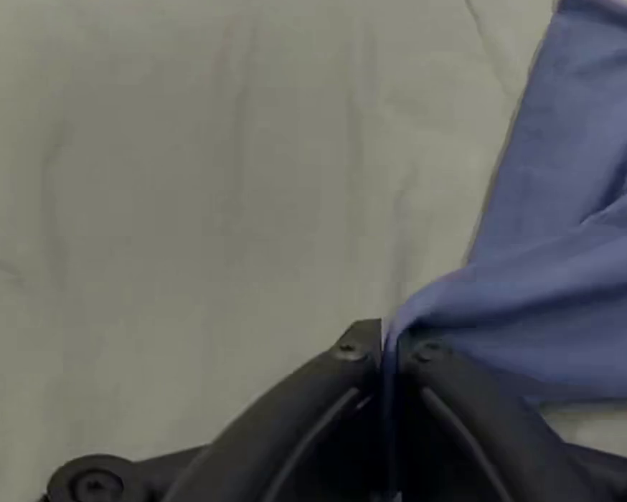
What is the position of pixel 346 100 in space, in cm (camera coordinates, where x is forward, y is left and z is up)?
(28.1, -2.2, 10.9)

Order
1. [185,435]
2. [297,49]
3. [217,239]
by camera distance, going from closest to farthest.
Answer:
[185,435], [217,239], [297,49]

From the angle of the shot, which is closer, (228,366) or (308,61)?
(228,366)

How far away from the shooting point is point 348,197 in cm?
24.4

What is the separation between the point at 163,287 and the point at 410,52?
25.9cm

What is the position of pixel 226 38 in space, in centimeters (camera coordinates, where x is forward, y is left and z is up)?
(33.2, 8.6, 18.7)

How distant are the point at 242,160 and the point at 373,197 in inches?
3.58

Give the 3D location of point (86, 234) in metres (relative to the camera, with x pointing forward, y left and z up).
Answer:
(0.251, 0.152, 0.003)

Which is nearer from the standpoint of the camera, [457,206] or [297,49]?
[457,206]

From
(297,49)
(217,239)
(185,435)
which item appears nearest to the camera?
(185,435)

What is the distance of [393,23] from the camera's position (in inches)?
12.74

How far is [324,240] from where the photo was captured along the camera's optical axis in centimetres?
23.5

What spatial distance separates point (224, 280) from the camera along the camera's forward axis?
0.23m

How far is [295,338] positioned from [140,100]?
0.23m

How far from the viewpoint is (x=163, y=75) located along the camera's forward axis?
1.034ft

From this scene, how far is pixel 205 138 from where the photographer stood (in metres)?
0.28

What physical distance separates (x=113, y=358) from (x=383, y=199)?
0.598 ft

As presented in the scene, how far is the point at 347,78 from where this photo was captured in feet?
0.96

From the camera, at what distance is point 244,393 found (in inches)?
7.98

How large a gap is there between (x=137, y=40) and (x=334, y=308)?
32.4 centimetres

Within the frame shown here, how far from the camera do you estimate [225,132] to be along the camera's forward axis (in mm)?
278

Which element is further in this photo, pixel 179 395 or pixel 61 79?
pixel 61 79

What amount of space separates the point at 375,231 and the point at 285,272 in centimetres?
5.6
